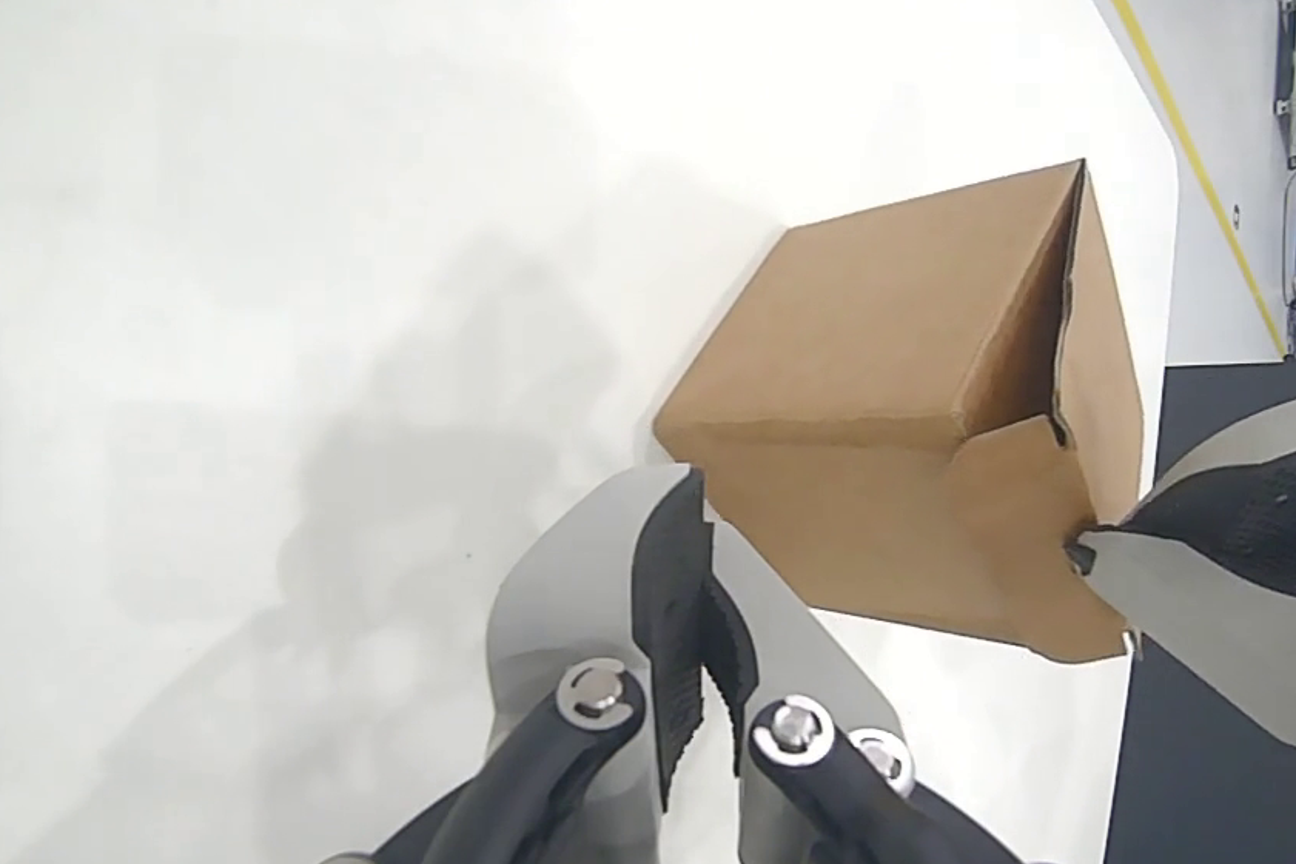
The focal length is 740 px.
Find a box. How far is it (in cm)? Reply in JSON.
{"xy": [908, 410], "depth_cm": 13.5}
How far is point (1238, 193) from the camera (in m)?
3.837
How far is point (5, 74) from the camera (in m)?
0.091
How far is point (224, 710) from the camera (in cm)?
11.8
